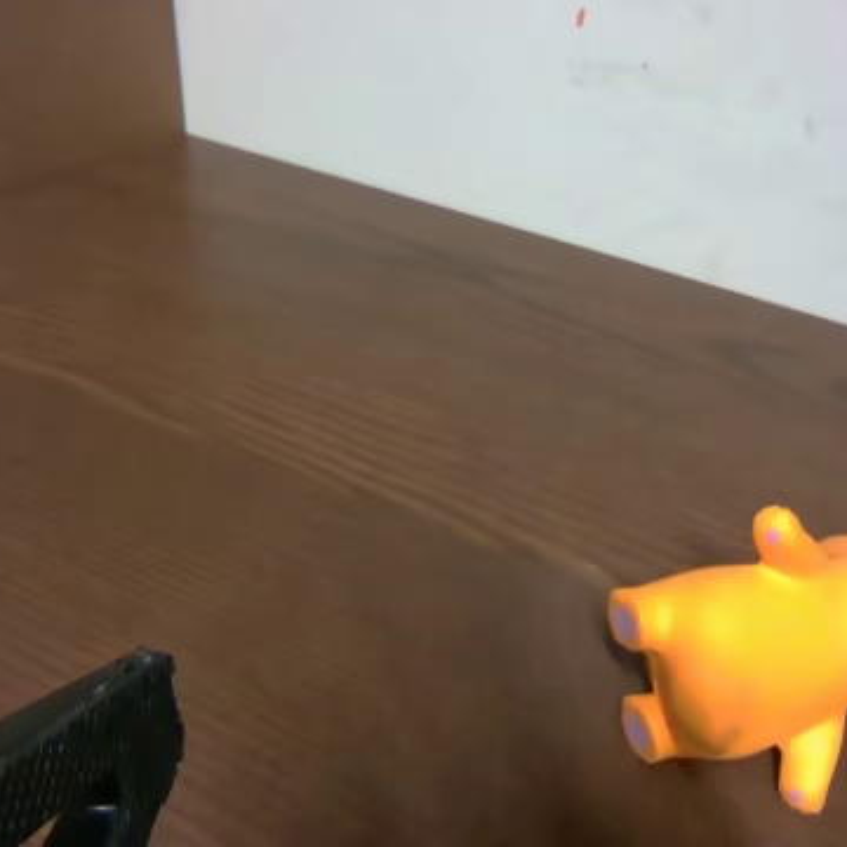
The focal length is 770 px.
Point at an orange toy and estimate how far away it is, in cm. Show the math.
Position in the image: (787, 636)
Edges: (743, 757), (813, 540)
Apparent size = √((813 - 743)² + (757 - 540)²) = 228 px
Real size ≈ 7.6 cm
Depth = focal length · real size / apparent size = 770 · 7.6 / 228 = 25.7 cm
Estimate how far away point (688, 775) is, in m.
0.268
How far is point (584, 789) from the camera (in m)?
0.258
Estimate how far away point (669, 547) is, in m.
0.361
